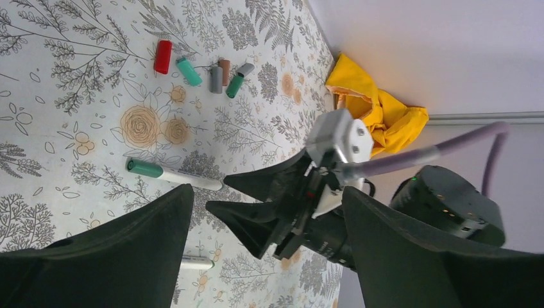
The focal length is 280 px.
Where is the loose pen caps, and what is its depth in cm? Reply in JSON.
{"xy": [188, 70], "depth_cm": 29.1}
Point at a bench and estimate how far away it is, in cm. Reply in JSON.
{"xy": [64, 115], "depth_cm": 20.5}
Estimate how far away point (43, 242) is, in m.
0.198
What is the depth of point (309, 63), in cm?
55.4
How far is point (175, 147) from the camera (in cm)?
29.2
